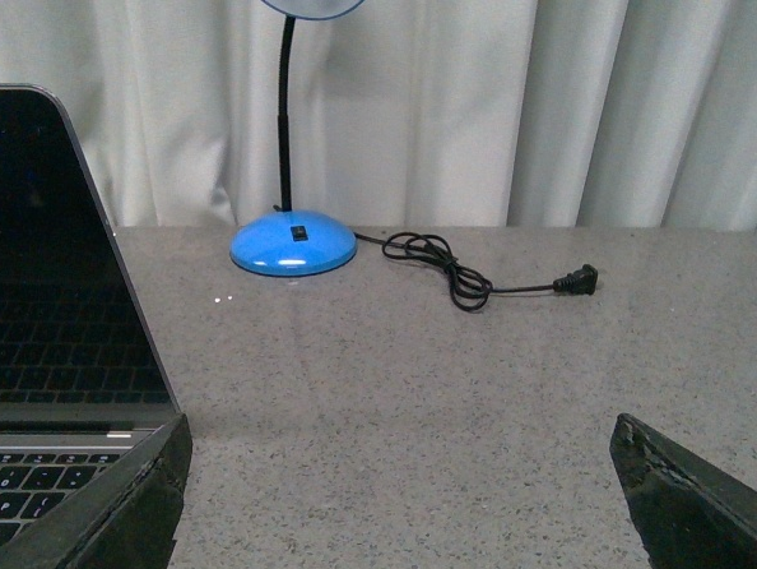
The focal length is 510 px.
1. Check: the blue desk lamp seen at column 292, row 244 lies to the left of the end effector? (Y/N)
Y
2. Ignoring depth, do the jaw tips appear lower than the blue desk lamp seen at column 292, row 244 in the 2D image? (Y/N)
Y.
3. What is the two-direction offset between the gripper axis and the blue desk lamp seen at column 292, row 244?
Left by 7.0 cm, then down by 13.6 cm.
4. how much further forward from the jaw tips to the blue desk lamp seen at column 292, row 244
Approximately 42.3 cm.
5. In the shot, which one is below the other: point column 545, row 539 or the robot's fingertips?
Point column 545, row 539.
